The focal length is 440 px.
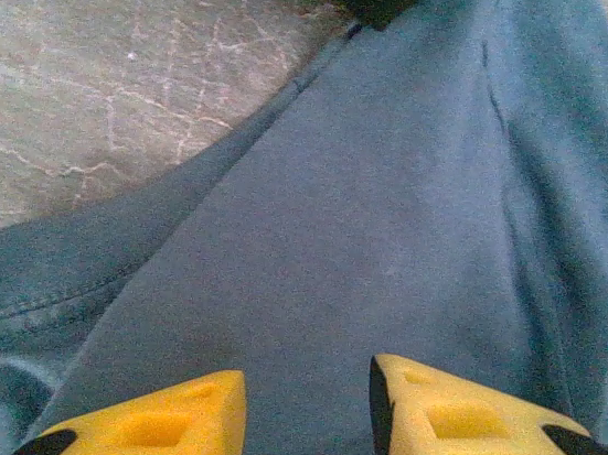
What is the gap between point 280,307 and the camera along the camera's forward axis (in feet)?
0.389

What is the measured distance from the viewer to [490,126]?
139 millimetres

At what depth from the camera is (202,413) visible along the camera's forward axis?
7.0cm

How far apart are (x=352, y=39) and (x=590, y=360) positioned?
132 millimetres

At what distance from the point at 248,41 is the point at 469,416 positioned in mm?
102

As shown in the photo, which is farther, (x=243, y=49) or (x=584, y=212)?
(x=584, y=212)

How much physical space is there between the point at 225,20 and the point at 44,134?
5.3 cm

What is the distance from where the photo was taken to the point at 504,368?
0.473ft

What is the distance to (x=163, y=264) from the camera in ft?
0.363

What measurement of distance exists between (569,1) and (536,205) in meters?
0.068

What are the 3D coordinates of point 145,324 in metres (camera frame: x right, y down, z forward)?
(-0.040, 0.024, 0.108)

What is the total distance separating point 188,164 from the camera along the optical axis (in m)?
0.112

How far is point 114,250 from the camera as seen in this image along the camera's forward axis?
0.347 ft

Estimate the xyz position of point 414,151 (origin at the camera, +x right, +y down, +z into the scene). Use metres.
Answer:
(0.033, -0.022, 0.128)

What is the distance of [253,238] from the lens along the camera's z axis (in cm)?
11.9

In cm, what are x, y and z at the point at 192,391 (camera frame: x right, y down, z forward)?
(-2.0, 3.0, 7.8)

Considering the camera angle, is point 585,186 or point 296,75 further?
point 585,186

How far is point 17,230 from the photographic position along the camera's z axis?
0.097 meters

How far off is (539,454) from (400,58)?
10.7cm

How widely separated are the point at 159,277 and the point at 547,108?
13.3 centimetres
